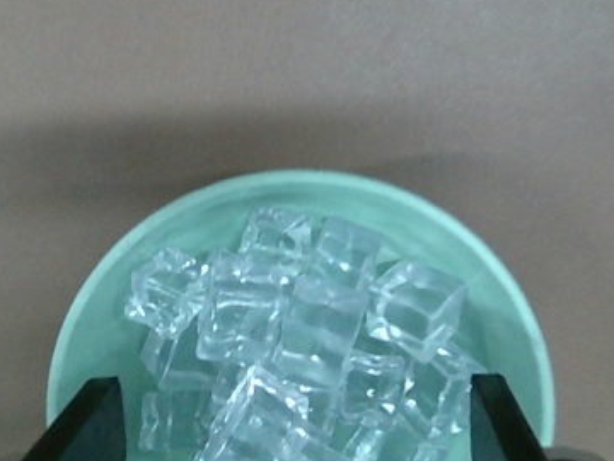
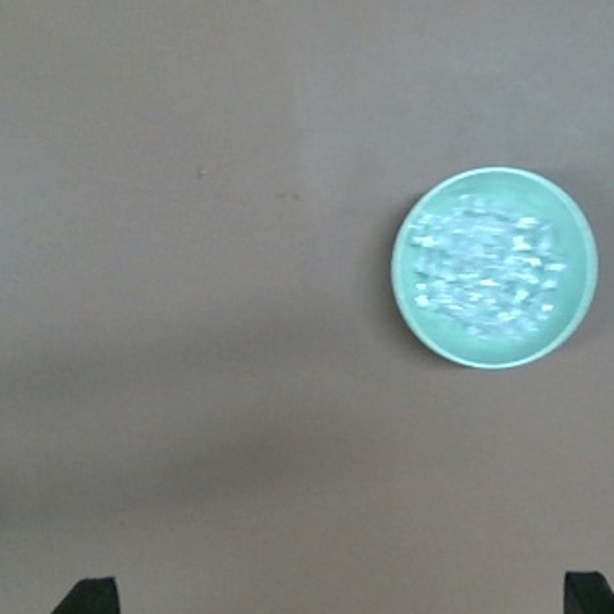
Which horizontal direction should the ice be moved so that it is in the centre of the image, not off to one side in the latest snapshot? left
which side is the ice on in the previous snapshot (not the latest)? right
